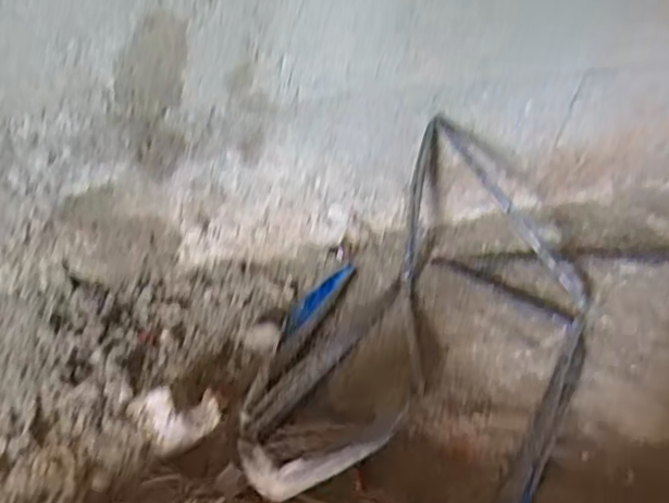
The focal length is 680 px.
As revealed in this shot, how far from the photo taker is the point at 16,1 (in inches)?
21.41

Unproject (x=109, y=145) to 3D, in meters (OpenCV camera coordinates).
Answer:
(-0.214, -0.101, 0.650)

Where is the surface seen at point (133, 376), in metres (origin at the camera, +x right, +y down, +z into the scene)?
(-0.182, 0.112, 0.625)

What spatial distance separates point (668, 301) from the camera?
0.747 meters

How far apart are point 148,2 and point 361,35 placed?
0.673ft

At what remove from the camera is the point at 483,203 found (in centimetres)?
84.2

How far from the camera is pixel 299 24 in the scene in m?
0.634

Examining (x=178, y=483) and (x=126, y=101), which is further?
(x=126, y=101)

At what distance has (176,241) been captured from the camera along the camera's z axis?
0.744 meters

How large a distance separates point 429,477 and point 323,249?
32.6 centimetres

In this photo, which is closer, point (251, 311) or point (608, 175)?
point (251, 311)

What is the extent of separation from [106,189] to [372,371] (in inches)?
12.62

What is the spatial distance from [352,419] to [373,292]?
0.207 m

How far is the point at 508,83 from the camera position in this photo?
766 millimetres

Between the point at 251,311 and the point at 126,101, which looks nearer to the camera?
the point at 126,101

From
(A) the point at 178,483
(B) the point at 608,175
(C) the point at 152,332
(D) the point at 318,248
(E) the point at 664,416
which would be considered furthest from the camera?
(B) the point at 608,175

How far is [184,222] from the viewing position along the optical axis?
28.82 inches

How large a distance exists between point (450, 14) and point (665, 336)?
0.408 meters

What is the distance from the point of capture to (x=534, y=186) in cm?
88.4

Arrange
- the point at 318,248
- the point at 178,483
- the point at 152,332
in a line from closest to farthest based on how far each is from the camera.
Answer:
the point at 178,483, the point at 152,332, the point at 318,248

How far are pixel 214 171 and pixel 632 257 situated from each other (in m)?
0.507

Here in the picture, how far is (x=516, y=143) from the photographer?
32.85 inches

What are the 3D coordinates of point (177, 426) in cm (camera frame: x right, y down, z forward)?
(-12.6, 14.0, 55.6)
